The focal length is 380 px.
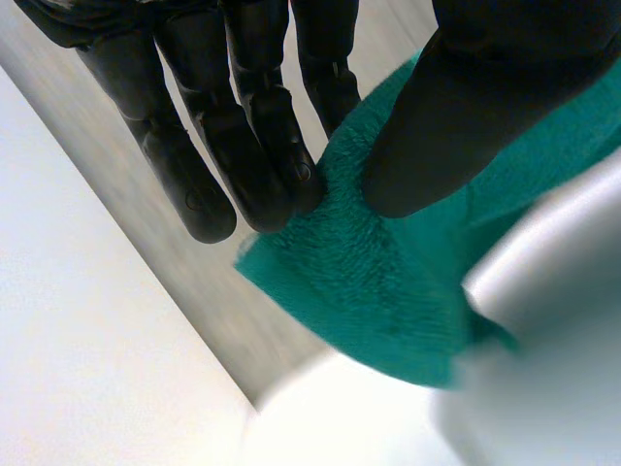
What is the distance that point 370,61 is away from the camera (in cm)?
62.4

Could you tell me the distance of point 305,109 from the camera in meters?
0.61

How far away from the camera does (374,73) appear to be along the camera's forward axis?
0.63 metres

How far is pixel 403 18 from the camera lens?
62.6cm

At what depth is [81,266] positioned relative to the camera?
56.9 cm

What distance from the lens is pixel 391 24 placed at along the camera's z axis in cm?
62.2
